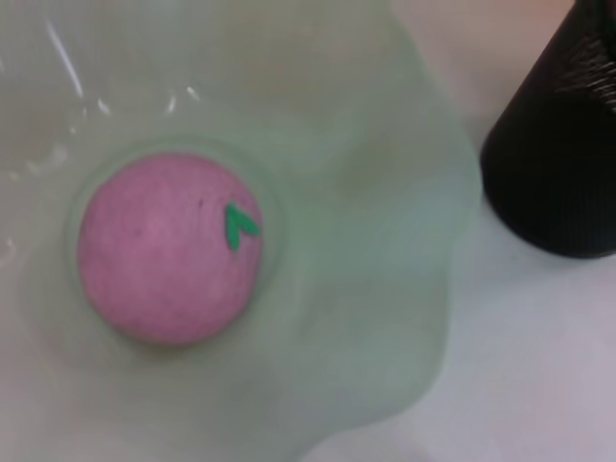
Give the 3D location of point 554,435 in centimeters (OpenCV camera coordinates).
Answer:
(9.6, 7.7, 22.4)

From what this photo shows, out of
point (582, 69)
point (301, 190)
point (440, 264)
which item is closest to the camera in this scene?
point (582, 69)

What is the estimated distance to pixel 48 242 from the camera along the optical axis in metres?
0.24

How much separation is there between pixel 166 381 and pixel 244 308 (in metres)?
0.04

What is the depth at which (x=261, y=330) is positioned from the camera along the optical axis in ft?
0.76

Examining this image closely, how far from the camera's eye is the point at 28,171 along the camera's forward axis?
25.0cm

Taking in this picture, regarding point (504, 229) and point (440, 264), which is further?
point (504, 229)

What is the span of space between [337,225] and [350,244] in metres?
0.01

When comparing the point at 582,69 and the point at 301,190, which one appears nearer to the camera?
the point at 582,69

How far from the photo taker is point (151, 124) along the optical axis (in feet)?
0.87

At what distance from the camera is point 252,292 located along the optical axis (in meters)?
0.24

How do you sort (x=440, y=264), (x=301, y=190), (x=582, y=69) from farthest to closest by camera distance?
(x=301, y=190)
(x=440, y=264)
(x=582, y=69)

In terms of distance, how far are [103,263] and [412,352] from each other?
0.371ft

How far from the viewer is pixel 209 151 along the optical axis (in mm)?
262

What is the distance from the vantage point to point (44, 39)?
0.783 ft

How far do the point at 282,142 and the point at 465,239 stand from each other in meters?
0.09

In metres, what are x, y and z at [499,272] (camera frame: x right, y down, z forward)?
(0.083, 0.017, 0.248)

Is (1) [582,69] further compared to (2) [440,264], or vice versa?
(2) [440,264]

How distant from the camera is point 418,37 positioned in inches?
11.63

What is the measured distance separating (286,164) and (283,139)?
1.3 cm

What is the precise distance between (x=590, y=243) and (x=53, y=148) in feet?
0.74

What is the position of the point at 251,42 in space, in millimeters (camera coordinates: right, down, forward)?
(-22, -82, 254)

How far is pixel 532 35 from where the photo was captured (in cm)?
29.9
